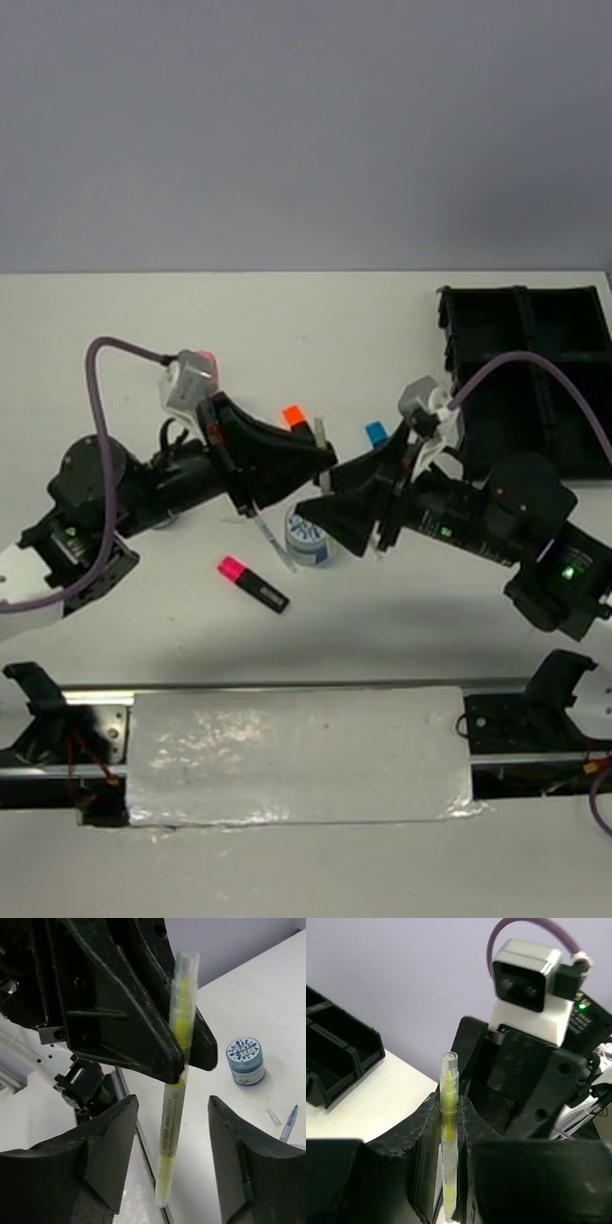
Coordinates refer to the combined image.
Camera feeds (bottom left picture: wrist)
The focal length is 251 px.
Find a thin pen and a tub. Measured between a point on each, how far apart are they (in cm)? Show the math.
Thin pen: pixel (288, 1123), depth ≈ 40.6 cm
Tub: pixel (247, 1061), depth ≈ 43.4 cm
Gap in the image plane ≈ 11.9 cm
Depth gap = 43.4 - 40.6 = 2.8 cm
Straight-line distance = sqrt(gap in the image plane^2 + depth gap^2) = sqrt(11.9^2 + 2.8^2) = 12.2 cm
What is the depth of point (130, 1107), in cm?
12.9
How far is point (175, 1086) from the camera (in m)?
0.11
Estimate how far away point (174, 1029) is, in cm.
9.8
